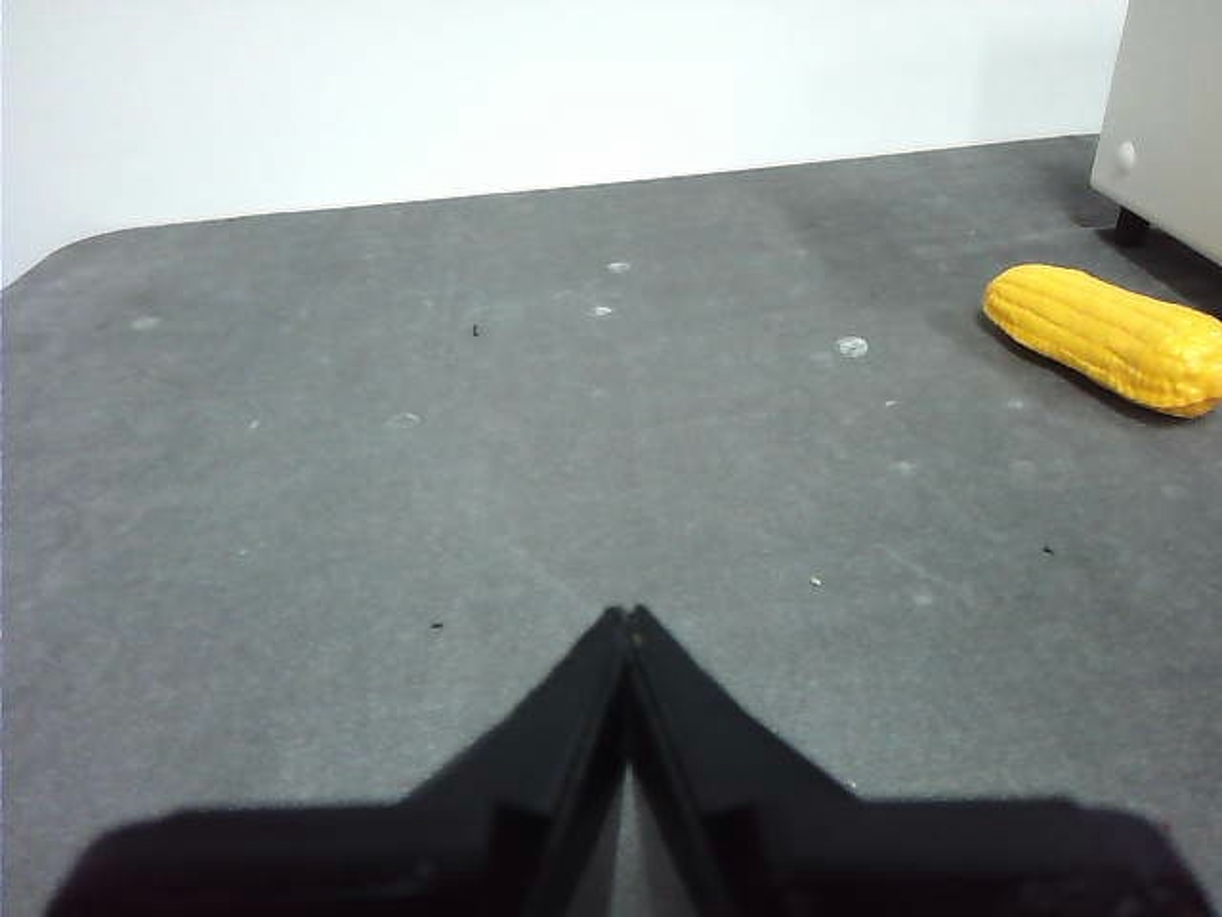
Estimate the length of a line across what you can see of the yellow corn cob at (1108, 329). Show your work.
True span ≈ 4.3 cm
Edge pixels: (1091, 380), (1122, 289)
Apparent span = √((1122 − 1091)² + (380 − 289)²) = 96 px
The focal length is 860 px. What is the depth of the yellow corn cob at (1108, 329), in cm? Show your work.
Distance = focal length × true span ÷ apparent span = 860 × 4.3 ÷ 96 = 38.5 cm
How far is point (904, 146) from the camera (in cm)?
74.4
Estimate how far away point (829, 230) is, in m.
0.598
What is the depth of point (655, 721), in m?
0.094
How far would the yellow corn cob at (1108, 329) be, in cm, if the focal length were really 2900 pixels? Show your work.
Distance = focal length × true span ÷ apparent span = 2900 × 4.3 ÷ 96 = 129.9 cm
